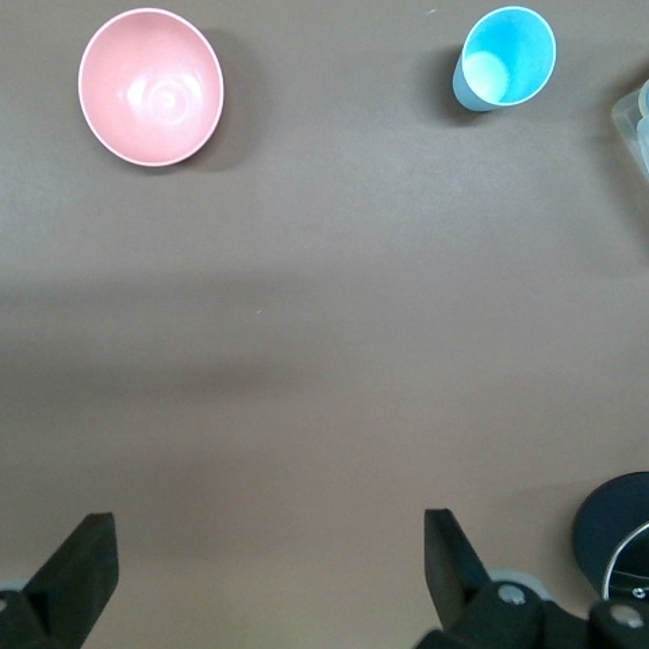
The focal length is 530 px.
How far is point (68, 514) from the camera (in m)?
0.627
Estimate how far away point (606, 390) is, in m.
0.566
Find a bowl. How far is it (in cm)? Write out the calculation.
Position in the image: (149, 70)
Edge pixels: (79, 87), (222, 87)
Apparent size = 222 - 79 = 143 px
Physical size ≈ 13.2 cm
Distance = focal length × physical size / apparent size = 530 × 13.2 / 143 = 48.9 cm
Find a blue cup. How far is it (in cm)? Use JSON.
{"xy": [507, 60], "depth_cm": 49.1}
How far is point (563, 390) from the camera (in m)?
0.568
